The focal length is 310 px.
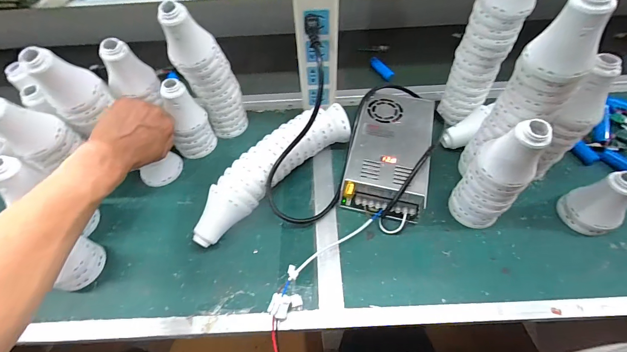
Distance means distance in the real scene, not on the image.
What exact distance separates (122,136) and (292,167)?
0.745 feet

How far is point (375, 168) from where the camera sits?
448 mm

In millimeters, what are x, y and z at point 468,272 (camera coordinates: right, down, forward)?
(203, 125, 410)

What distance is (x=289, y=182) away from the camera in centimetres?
50.0

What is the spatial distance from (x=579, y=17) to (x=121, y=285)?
593mm

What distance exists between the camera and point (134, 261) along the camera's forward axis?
0.439 m

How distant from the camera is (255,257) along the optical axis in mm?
432

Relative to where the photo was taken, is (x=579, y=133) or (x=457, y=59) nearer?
(x=579, y=133)

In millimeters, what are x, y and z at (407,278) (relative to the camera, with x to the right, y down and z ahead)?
(123, 133, 410)

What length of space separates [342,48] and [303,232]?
47.8 cm

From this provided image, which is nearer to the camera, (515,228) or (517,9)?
(517,9)

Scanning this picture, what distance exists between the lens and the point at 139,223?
0.472 m

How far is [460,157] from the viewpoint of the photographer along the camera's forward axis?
0.498 meters

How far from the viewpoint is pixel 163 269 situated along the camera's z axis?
1.406 ft

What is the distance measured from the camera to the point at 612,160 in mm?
469

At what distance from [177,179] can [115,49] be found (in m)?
0.203

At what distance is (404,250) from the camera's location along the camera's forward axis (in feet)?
1.408

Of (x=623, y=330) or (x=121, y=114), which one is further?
(x=623, y=330)

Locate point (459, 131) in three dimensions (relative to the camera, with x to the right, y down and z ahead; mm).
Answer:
(231, -71, 499)

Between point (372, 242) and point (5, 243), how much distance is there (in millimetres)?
378

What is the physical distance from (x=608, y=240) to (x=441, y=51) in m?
0.458
